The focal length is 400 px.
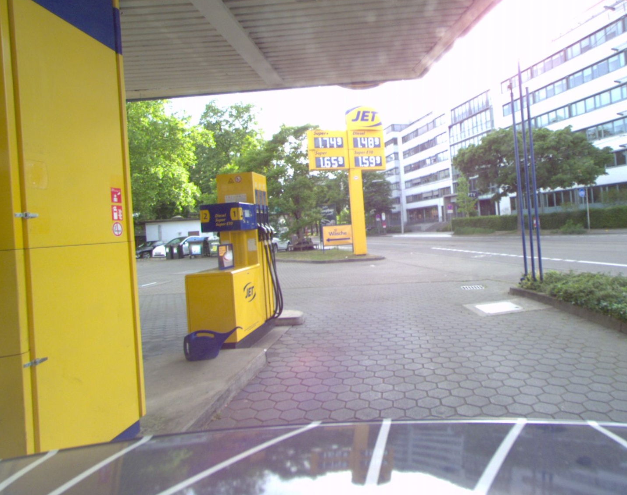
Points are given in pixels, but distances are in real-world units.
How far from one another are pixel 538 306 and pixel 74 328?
270 inches

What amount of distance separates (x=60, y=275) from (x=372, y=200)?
61.5 meters

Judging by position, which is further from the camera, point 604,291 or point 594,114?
point 594,114

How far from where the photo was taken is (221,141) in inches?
2329

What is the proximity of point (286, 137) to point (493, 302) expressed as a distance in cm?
2068

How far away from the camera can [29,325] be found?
2.36m

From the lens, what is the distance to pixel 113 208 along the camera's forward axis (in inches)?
115

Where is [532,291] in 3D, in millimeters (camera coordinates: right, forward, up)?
(4448, 7460, -905)

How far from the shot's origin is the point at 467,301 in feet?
27.0

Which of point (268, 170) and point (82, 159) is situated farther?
point (268, 170)

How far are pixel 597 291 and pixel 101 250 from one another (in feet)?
20.7

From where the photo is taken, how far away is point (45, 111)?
247 centimetres

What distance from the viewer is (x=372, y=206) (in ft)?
237

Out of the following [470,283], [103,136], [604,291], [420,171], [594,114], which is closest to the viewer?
[103,136]

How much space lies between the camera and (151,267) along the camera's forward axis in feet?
82.2

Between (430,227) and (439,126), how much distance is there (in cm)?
1868

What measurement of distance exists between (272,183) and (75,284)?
2243 cm

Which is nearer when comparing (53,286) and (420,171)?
(53,286)

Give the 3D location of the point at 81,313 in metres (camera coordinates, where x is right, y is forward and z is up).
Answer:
(-1.31, 2.68, -0.37)

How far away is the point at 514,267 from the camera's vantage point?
13936mm

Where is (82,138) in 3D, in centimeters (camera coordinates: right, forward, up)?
(-136, 272, 68)

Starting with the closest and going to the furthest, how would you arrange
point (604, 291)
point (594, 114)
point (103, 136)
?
point (103, 136), point (604, 291), point (594, 114)

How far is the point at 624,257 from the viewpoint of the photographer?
42.5ft
